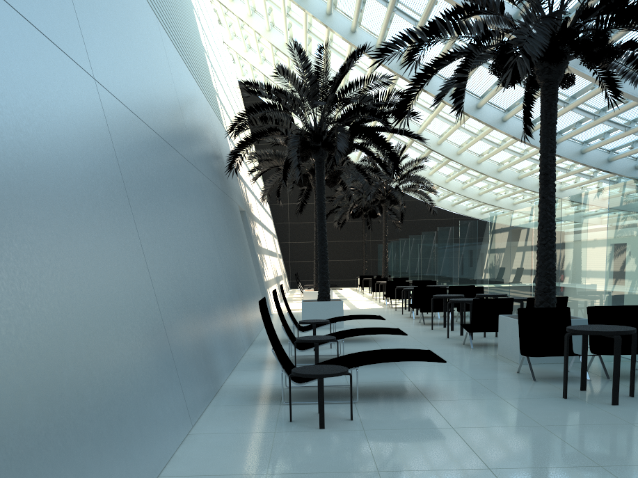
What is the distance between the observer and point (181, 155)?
9425mm

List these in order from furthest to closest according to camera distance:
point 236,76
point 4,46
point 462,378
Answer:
point 236,76 > point 462,378 > point 4,46

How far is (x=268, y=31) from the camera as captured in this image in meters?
27.4

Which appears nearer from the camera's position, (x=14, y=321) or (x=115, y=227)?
(x=14, y=321)

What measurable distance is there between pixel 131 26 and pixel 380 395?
5.60 m

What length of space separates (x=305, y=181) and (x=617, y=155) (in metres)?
10.1

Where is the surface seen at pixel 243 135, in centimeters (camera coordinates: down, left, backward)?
(-470, 352, -2931)

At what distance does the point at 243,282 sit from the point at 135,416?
918 centimetres

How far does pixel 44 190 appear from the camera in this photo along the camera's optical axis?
12.3 ft

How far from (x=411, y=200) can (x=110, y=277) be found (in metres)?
36.4

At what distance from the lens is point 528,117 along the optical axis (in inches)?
444

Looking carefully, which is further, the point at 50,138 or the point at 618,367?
the point at 618,367

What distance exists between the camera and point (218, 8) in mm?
30578

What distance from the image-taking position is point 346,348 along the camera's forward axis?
35.5ft

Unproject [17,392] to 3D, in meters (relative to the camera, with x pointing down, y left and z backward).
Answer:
(0.70, 1.39, -2.69)

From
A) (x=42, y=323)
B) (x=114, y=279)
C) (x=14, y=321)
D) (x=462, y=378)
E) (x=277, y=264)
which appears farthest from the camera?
(x=277, y=264)

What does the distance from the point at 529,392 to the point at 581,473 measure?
2761mm

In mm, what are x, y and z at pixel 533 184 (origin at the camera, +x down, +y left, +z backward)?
(-2302, -9316, -27333)

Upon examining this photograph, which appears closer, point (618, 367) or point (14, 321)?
point (14, 321)

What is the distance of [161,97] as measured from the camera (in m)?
9.04

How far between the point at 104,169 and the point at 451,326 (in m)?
9.73

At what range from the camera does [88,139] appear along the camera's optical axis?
16.3ft

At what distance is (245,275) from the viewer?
1396 cm
